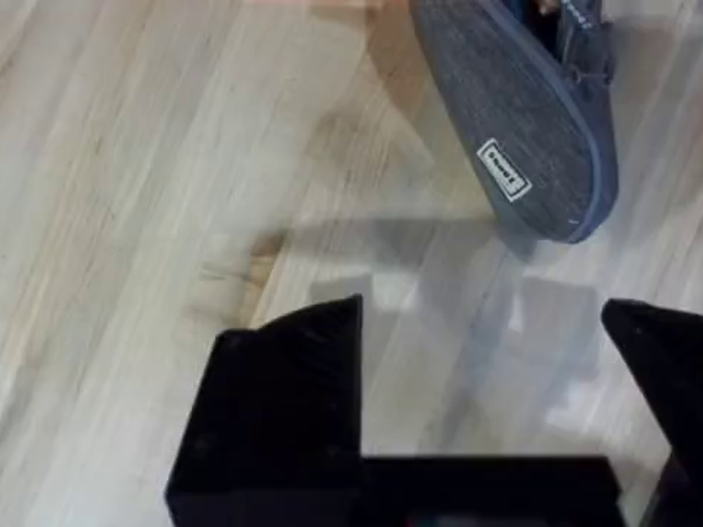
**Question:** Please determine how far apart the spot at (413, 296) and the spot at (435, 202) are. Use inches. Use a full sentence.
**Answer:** The straight-line distance between the spot at (413, 296) and the spot at (435, 202) is 2.5in.

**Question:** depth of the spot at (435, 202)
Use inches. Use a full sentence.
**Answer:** The spot at (435, 202) has a depth from the camera of 14.0in.

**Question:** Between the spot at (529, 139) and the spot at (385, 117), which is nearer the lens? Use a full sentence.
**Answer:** In the comparison between the spot at (385, 117) and the spot at (529, 139), the closer to the camera is the spot at (529, 139).

